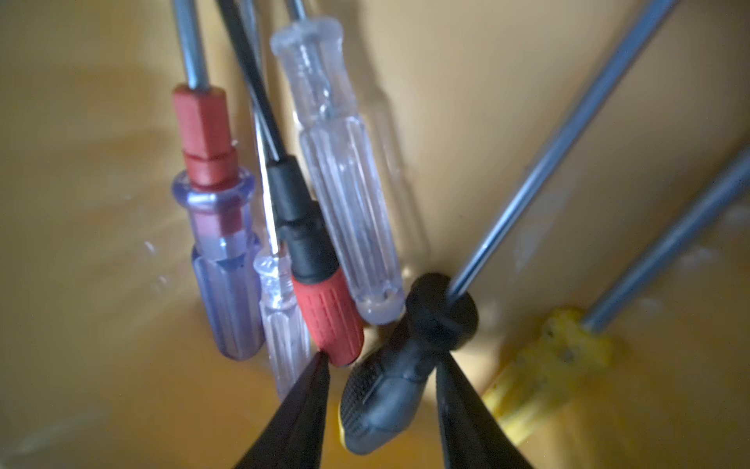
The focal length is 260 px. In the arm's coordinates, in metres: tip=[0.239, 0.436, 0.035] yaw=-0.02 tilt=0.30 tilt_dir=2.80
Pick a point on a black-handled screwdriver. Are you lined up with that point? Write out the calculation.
Black-handled screwdriver: pixel (377, 405)
Spot straight below the gripper: (375, 377)
Gap right in the image ≈ 0.003 m
Gap up in the image ≈ -0.005 m
Image right, in the arm's axes = (cos(yaw), sin(yaw)) = (cos(-0.02), sin(-0.02)) = (1.000, -0.020)
Image up, in the arm's axes = (-sin(yaw), cos(yaw)) = (0.020, 1.000)
Move = gap right * image right + gap up * image up = 0.003 * (1.000, -0.020) + (-0.005) * (0.020, 1.000) = (0.003, -0.005) m
New position = tip + move = (0.239, 0.436) + (0.003, -0.005) = (0.242, 0.431) m
Length of the move = sqrt(0.003^2 + (-0.005)^2) = 0.006 m
Lined up (within 0.02 m)? 0.006 < 0.02, so yes
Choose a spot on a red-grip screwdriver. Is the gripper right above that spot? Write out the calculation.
Red-grip screwdriver: pixel (328, 321)
Spot straight below the gripper: (375, 377)
Gap right in the image ≈ -0.015 m
Gap up in the image ≈ 0.022 m
Image right, in the arm's axes = (cos(yaw), sin(yaw)) = (cos(-0.02), sin(-0.02)) = (1.000, -0.020)
Image up, in the arm's axes = (-sin(yaw), cos(yaw)) = (0.020, 1.000)
Move = gap right * image right + gap up * image up = -0.015 * (1.000, -0.020) + 0.022 * (0.020, 1.000) = (-0.015, 0.022) m
New position = tip + move = (0.239, 0.436) + (-0.015, 0.022) = (0.224, 0.458) m
Length of the move = sqrt((-0.015)^2 + 0.022^2) = 0.027 m
Lined up (within 0.02 m)? 0.027 >= 0.02, so no
